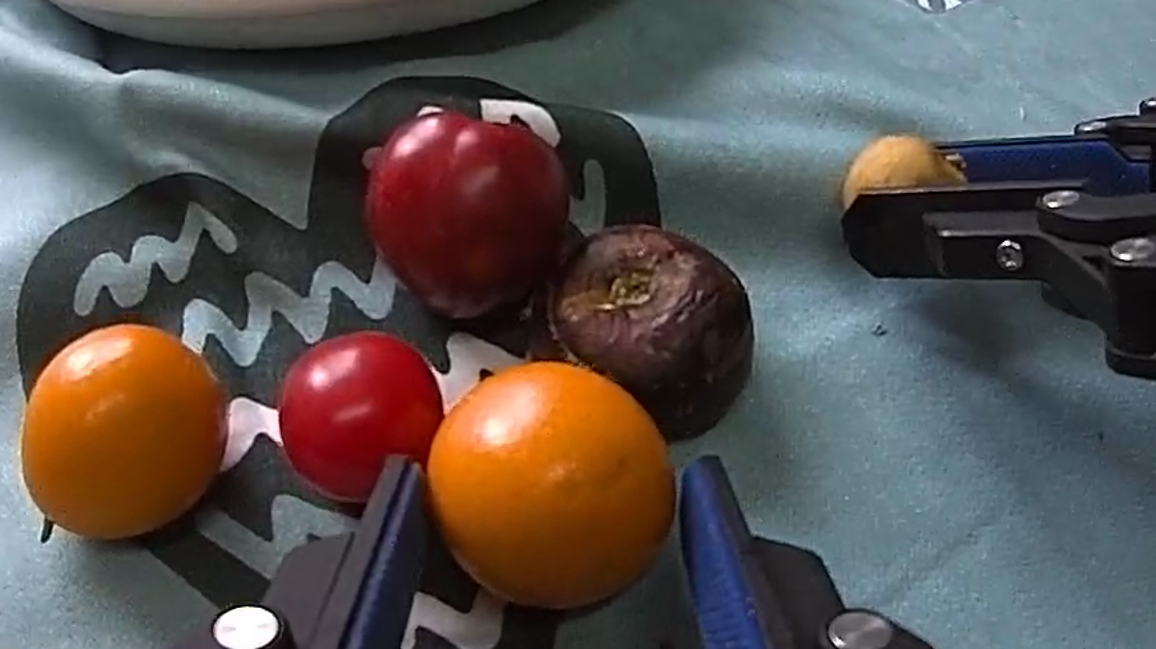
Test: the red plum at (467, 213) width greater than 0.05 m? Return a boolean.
false
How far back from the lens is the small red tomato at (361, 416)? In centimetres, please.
12.5 cm
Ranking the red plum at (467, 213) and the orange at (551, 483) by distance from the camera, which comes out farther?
the red plum
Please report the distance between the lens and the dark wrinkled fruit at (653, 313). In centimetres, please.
14.2 cm
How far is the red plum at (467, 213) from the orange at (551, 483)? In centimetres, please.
6.1 cm
